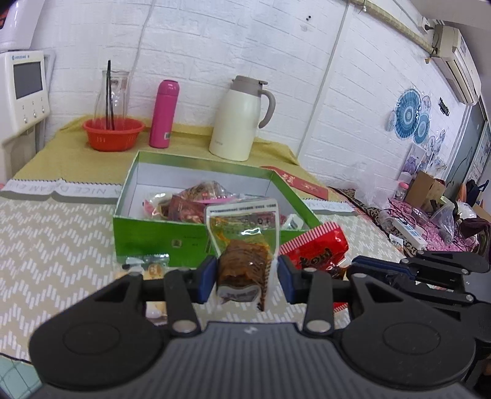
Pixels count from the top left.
The scene depth at the brown snack is 0.150 m.
Measured from the camera, the green box is 0.231 m away.
In reality, the cream jug is 0.144 m wide.
The z-distance from the camera to the pink flask is 0.566 m.
